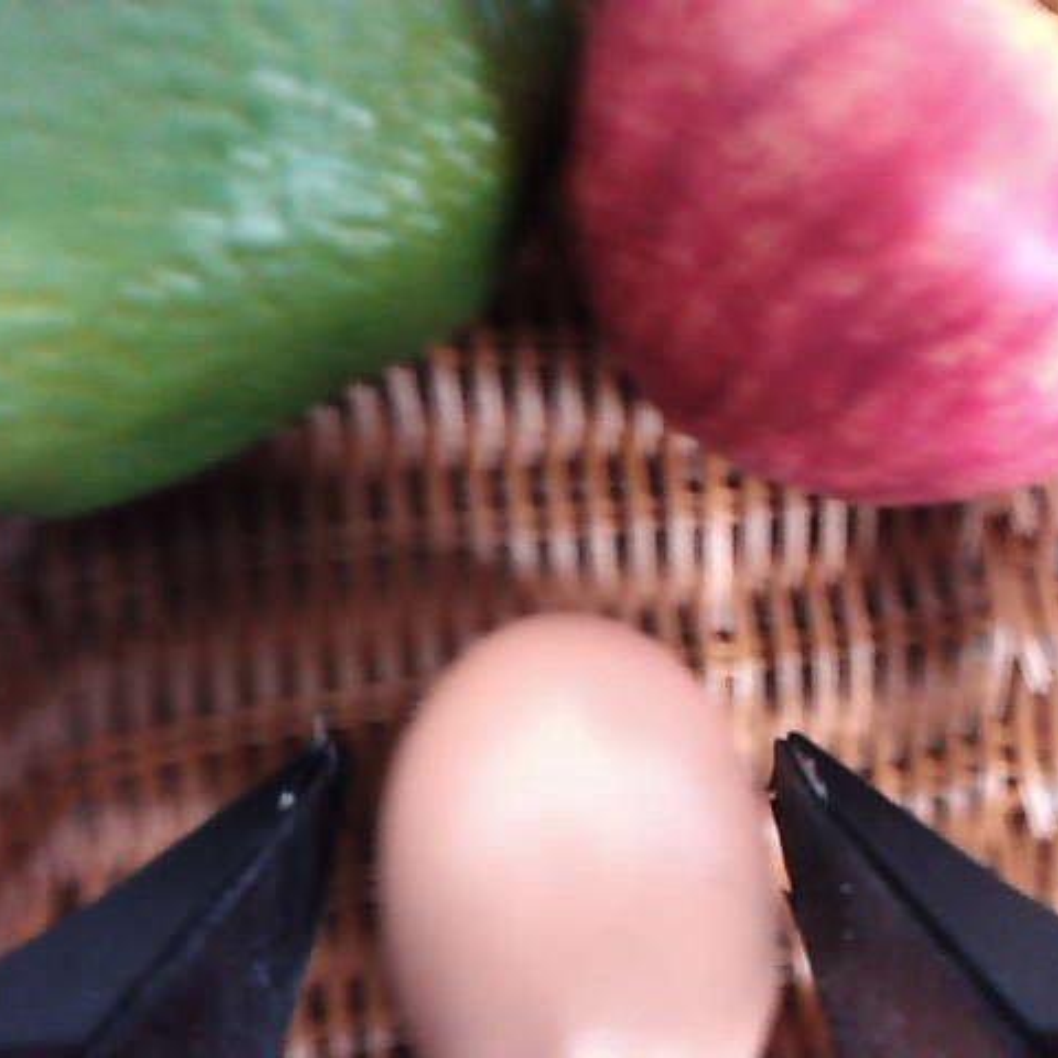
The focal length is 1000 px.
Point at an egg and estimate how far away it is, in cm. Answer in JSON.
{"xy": [578, 849], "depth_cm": 9.9}
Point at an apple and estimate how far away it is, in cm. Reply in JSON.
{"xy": [915, 230], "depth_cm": 7.0}
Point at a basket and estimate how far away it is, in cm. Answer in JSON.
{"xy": [565, 532], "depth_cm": 13.5}
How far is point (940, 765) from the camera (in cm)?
14.3
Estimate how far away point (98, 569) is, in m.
0.128
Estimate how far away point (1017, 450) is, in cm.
8.3
